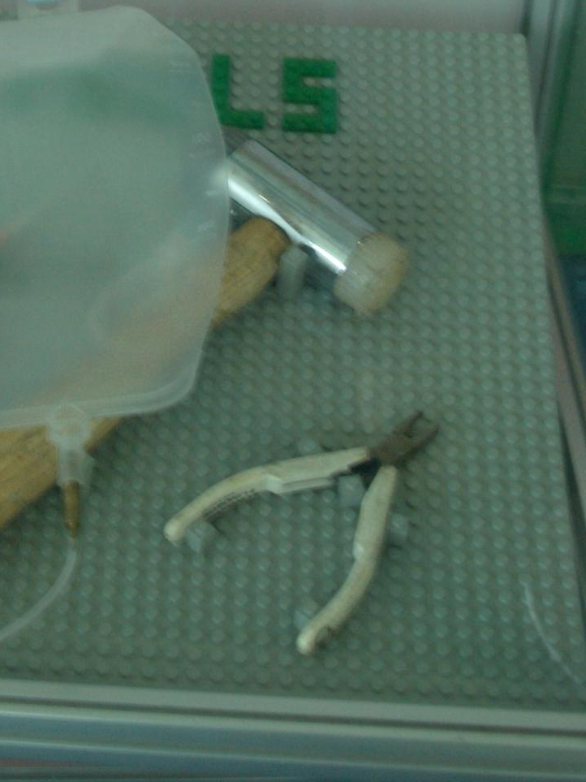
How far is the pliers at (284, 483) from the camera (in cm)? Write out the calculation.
Opposite edges: (165, 535), (437, 425)
True size across the view ≈ 11.0 cm
Apparent size = √((437 - 165)² + (535 - 425)²) = 293 px
Focal length ≈ 1840 px
Distance = focal length · true size / apparent size = 1840 · 11.0 / 293 = 69.1 cm
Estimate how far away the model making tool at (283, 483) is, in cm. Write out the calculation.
Opposite edges: (164, 534), (437, 426)
True size across the view ≈ 11.0 cm
Apparent size = √((437 - 164)² + (534 - 426)²) = 294 px
Distance = focal length · true size / apparent size = 1840 · 11.0 / 294 = 68.8 cm
